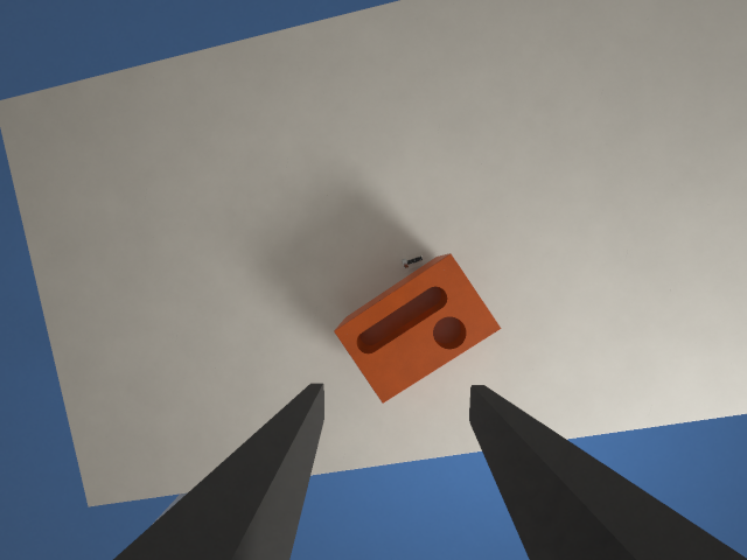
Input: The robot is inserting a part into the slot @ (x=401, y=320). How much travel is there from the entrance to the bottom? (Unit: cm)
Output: 3
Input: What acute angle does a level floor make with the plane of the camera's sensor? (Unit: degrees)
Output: 4
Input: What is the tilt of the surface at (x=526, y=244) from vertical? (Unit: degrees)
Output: 90
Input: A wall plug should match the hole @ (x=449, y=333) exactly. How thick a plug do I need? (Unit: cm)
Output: 3
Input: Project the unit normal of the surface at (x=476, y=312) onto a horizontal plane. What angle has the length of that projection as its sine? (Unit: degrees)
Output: 0
